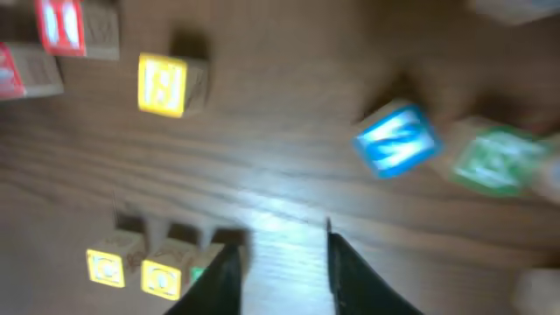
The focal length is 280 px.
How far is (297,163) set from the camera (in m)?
0.191

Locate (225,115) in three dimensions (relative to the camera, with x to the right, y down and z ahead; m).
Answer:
(-0.035, -0.028, 0.191)

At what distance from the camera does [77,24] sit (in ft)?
0.536

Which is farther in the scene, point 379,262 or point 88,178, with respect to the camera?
point 88,178

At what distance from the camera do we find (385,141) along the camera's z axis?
145 mm

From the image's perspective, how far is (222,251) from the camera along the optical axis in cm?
8.4

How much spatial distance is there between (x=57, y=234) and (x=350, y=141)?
27.5cm

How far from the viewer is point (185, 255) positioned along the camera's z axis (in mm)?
218

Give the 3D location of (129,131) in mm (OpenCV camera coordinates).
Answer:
(-111, -18, 211)

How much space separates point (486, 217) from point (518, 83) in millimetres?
82

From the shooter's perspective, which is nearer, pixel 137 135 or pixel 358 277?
pixel 358 277

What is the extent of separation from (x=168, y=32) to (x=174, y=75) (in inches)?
1.77

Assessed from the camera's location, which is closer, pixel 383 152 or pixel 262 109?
pixel 383 152

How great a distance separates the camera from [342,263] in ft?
0.238

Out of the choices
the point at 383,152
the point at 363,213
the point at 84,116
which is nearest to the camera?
the point at 383,152

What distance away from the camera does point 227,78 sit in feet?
0.602

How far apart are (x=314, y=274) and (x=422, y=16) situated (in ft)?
0.603

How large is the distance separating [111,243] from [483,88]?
278mm

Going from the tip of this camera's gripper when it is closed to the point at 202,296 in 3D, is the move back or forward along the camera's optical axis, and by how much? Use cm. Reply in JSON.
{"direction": "back", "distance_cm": 3.3}

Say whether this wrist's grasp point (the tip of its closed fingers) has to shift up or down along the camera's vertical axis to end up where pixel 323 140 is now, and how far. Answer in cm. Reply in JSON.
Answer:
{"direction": "up", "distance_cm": 4.5}

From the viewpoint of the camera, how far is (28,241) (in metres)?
0.271

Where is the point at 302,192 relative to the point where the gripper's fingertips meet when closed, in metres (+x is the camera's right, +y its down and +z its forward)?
(0.017, -0.009, 0.102)

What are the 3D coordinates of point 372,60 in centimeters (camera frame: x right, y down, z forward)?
(5.5, -5.5, 16.3)

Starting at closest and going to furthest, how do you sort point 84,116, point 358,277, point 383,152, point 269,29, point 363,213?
1. point 358,277
2. point 383,152
3. point 269,29
4. point 363,213
5. point 84,116

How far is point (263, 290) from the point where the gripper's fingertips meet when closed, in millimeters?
154

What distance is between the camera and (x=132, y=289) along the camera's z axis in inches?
10.29

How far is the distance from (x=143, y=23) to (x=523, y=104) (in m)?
0.232
